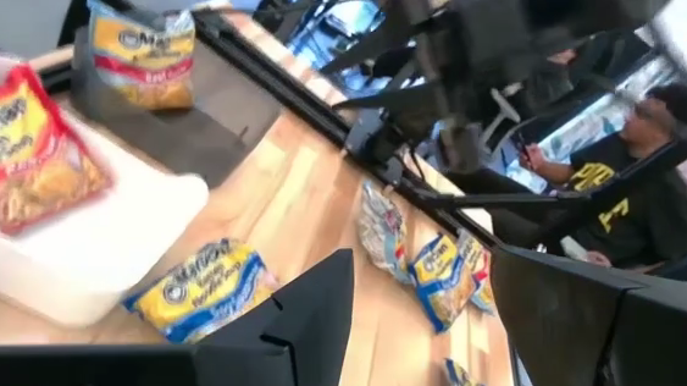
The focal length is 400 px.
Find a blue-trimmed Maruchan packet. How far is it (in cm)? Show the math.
Position in the image: (219, 284)
Edge pixels: (155, 326), (259, 256)
Span in the image = √((259 - 155)² + (326 - 256)²) = 125 px
Real span ≈ 11.9 cm
Depth = focal length · real span / span in the image = 400 · 11.9 / 125 = 38.1 cm
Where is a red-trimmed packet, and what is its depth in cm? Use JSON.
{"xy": [48, 175], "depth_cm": 30.8}
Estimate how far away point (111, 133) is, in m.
0.43
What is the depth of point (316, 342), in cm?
7.4
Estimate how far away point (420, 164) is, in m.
0.90
